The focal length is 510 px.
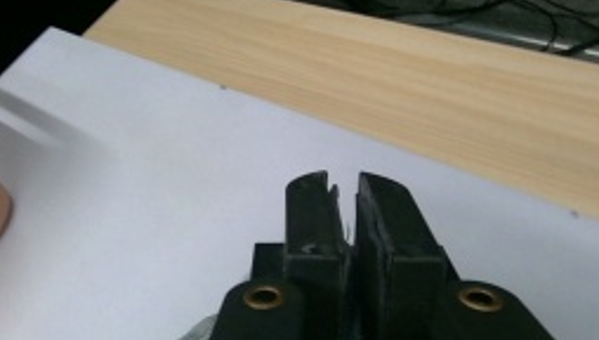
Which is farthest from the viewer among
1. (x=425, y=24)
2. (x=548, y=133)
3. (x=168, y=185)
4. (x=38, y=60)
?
(x=425, y=24)

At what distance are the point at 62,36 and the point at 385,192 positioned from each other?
1.244 ft

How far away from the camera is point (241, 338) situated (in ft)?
0.210

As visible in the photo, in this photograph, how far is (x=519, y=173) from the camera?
0.245 m

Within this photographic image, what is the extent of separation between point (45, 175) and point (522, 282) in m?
0.273

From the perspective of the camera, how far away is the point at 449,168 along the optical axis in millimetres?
232

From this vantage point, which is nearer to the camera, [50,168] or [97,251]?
[97,251]

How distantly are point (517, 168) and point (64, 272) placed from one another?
0.235 m

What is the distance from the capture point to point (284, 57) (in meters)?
0.343

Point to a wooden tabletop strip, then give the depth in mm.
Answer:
(501,95), 273 mm

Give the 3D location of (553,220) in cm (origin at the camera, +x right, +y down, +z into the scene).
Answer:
(10.1, 2.0, 20.4)

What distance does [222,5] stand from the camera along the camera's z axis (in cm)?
39.9

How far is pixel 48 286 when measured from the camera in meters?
0.264

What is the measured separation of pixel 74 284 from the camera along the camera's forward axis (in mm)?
260

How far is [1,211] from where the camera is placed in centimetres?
29.4

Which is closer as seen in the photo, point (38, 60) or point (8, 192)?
point (8, 192)

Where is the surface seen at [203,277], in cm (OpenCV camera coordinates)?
(-4.5, 5.0, 23.9)

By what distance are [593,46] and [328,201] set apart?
1.180 metres
